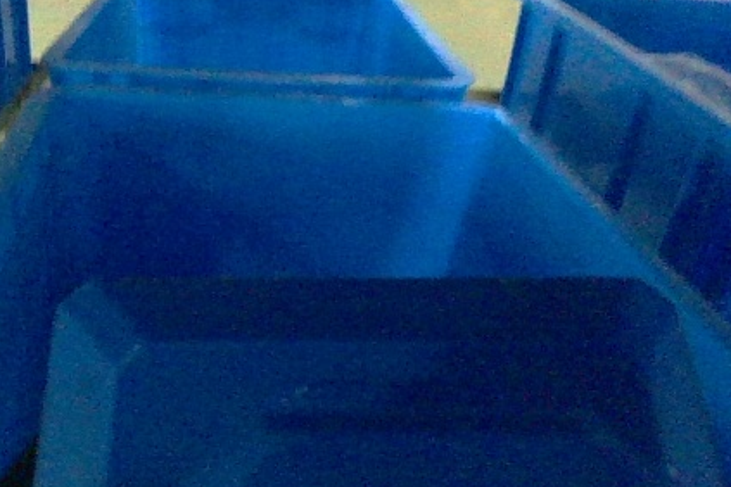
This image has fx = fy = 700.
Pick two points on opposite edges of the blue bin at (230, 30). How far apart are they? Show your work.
Real size ≈ 31.6 cm
Edge pixels: (74, 24), (437, 38)
Size in pixels = √((437 - 74)² + (38 - 24)²) = 363 px
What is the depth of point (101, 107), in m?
0.46
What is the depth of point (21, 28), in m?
0.85
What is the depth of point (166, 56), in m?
0.91
